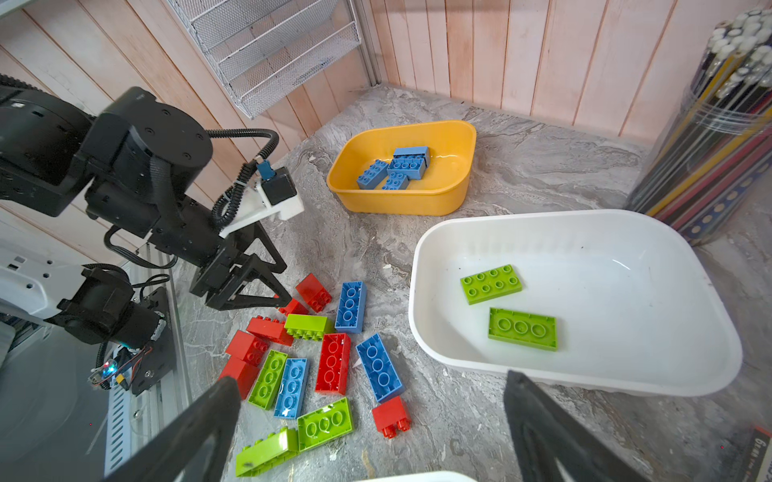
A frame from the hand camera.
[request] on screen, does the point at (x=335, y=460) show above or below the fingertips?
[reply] below
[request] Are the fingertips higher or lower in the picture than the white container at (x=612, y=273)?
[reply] lower
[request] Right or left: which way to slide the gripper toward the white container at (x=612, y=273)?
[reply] right
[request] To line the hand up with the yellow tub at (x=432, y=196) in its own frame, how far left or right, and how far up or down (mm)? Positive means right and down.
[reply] [97, 38]
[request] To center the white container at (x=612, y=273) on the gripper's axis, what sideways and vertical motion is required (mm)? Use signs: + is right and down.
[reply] [275, 81]
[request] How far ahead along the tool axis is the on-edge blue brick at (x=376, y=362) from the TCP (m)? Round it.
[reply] 0.16
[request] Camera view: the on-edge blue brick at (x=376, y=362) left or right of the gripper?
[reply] right
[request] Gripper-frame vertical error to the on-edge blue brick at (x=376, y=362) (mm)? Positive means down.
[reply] 176
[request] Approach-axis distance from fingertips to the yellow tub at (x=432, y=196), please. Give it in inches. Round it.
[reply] 12
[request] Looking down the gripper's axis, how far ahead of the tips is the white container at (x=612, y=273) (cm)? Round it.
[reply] 18
